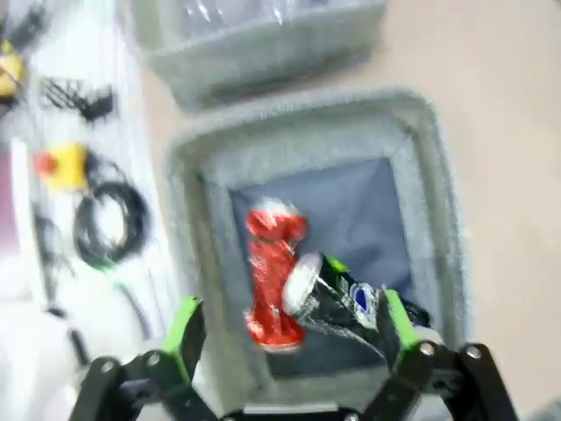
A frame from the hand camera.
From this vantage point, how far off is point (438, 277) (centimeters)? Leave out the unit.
27.4

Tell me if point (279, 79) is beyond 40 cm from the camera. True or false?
false

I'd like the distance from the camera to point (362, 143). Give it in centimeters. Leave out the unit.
28.7

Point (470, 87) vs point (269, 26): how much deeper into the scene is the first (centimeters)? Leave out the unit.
7.6

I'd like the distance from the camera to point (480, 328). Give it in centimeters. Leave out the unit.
27.8

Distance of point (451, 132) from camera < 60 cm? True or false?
true

